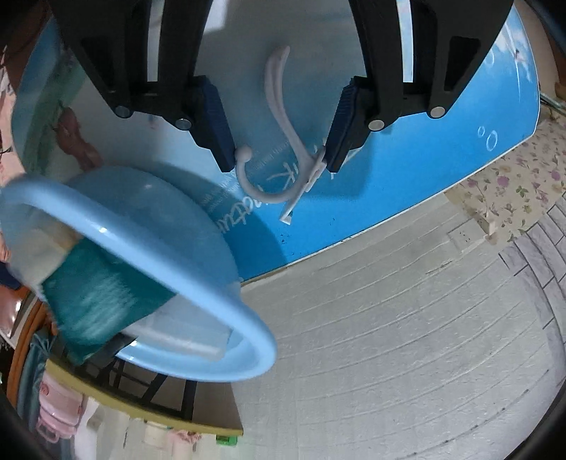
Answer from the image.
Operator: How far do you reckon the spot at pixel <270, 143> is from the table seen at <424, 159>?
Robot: Looks like 4.7 in.
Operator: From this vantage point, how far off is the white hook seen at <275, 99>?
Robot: Maybe 4.4 in.
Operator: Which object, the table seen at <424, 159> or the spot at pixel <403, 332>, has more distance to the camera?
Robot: The spot at pixel <403, 332> is the more distant one.
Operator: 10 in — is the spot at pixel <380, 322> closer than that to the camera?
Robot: no
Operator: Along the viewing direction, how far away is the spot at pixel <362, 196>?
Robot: The depth is 6.3 in.
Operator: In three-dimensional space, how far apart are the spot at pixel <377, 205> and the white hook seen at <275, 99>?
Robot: It comes to 4.5 in.
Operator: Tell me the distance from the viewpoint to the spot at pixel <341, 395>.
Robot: 16.3 in or so.
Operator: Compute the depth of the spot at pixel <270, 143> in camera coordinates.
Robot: Close to 5.2 in.
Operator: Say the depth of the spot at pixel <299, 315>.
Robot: Its depth is about 27.2 in.
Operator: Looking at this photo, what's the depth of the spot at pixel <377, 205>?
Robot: 6.5 in.
